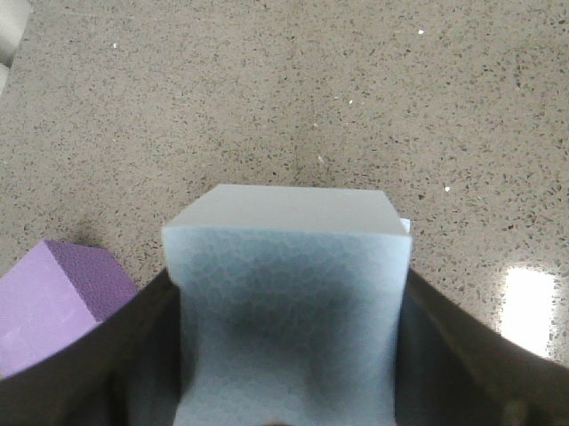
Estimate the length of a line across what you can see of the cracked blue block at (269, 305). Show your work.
Actual size ≈ 5.0 cm
Edge pixels: (181, 305), (400, 305)
Size in pixels = 400 − 181 = 219 px
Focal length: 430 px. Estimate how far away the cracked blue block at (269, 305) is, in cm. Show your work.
Depth = focal length × actual size ÷ size in pixels = 430 × 5.0 ÷ 219 = 9.8 cm
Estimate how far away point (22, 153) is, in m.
0.340
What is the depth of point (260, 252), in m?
0.097
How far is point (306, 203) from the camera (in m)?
0.121
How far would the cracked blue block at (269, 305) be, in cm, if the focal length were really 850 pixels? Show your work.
Depth = focal length × actual size ÷ size in pixels = 850 × 5.0 ÷ 219 = 19.4 cm
